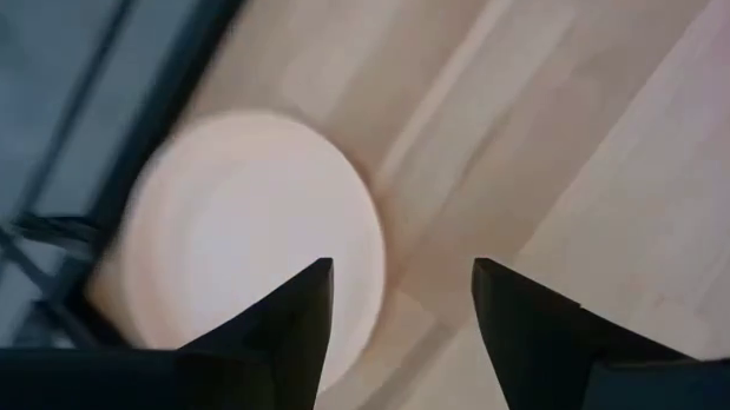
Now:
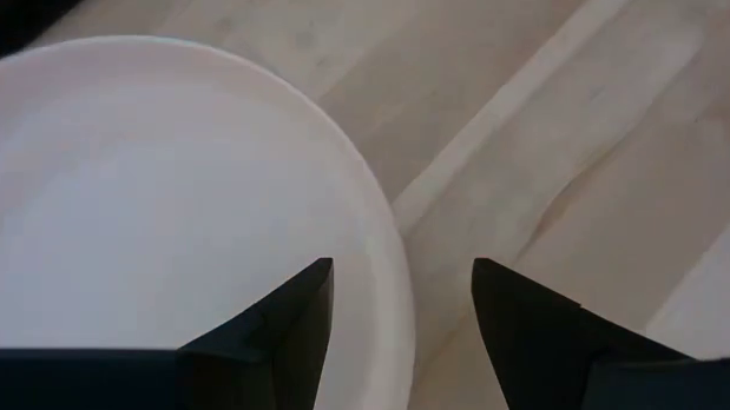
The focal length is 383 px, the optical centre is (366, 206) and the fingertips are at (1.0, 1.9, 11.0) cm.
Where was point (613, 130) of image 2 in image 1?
[511, 96]
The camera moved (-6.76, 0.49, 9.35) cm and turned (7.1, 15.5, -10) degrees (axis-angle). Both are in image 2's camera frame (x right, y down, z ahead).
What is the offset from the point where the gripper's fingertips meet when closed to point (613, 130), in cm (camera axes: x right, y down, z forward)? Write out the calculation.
In image 1: (511, 96)
Lens distortion: small
Without the rotation = (511, 96) rotated by (-7.1, -15.5, 10) degrees = (411, 167)
Parallax in x = 411 - 613 = -202 px
Pixels from centre = 411 - 366 = 45 px
Depth = (focal length * move right - pixels from centre * move ahead) / parallax = (383 * (-6.76) - 45 * 9.35) / (-202) = (-2589.08 - 420.75) / (-202) = -3009.83 / (-202) = 14.9 cm
Right of the camera = (x - centre x) * depth / focal length = (613 - 366) * 14.9 / 383 = 9.6 cm
Down from the camera = (y - centre y) * depth / focal length = (130 - 206) * 14.9 / 383 = -3.0 cm
From the fingertips = (right, down, depth) - fingertips = (9.6, -3.0, 14.9) - (1.0, 1.9, 11.0) = (8.6, -4.9, 3.9) cm
Is that point where the fingertips would close? no
